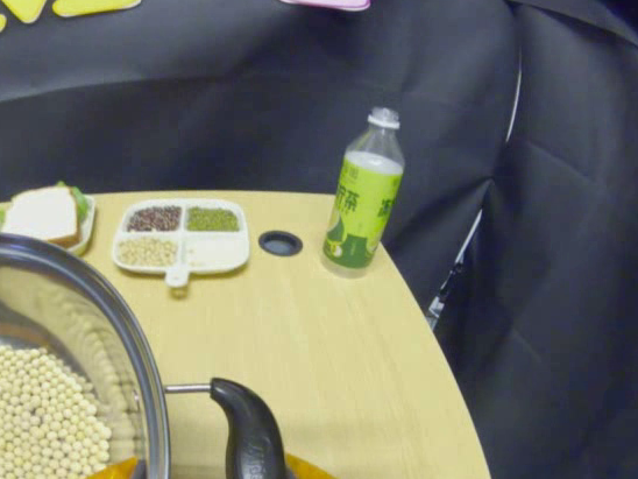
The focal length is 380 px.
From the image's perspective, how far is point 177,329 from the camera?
0.33 m

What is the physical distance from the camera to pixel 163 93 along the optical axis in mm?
566

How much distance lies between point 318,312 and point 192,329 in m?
0.13

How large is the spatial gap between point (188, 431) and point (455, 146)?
31.13 inches

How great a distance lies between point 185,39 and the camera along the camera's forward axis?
52.4cm

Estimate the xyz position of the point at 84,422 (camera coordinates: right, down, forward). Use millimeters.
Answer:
(-118, 106, 143)

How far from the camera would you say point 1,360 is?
154 millimetres

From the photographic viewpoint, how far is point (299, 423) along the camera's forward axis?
0.27 metres

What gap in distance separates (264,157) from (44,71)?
0.44 m

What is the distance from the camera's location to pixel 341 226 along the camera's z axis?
16.63 inches

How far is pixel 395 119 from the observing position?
0.37 m

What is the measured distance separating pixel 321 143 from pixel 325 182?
9.4 centimetres

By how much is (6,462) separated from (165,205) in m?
0.43

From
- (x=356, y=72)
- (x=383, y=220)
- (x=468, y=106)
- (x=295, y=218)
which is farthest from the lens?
(x=468, y=106)

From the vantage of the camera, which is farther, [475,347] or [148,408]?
[475,347]

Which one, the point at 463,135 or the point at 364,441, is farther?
the point at 463,135

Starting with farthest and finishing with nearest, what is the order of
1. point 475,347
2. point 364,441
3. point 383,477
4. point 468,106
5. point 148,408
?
point 475,347, point 468,106, point 364,441, point 383,477, point 148,408

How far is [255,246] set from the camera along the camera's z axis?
469mm

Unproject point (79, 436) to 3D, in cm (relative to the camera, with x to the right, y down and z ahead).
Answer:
(-11.8, 11.2, 13.6)

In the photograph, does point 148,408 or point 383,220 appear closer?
point 148,408

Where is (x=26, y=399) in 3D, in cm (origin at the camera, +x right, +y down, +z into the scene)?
(-15.9, 9.7, 14.2)

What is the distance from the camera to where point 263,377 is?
11.88 inches

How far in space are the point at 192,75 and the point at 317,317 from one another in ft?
1.62
